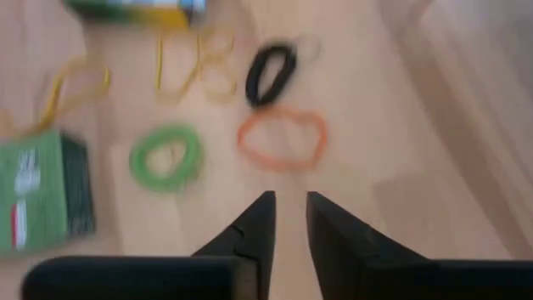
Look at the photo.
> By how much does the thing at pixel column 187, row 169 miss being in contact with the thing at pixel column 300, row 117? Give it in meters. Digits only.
0.03
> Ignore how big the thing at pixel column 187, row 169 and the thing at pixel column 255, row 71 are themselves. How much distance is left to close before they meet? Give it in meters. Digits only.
0.05
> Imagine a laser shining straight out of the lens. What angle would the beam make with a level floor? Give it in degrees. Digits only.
74
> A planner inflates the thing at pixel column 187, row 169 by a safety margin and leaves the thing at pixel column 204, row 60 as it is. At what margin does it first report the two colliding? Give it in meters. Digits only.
0.02
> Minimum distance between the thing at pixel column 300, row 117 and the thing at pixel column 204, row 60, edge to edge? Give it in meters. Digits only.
0.02
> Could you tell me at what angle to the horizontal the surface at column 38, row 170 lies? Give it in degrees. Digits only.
0
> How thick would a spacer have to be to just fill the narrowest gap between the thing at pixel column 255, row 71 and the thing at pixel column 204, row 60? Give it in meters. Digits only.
0.01
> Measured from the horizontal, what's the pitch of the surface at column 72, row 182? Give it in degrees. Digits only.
87
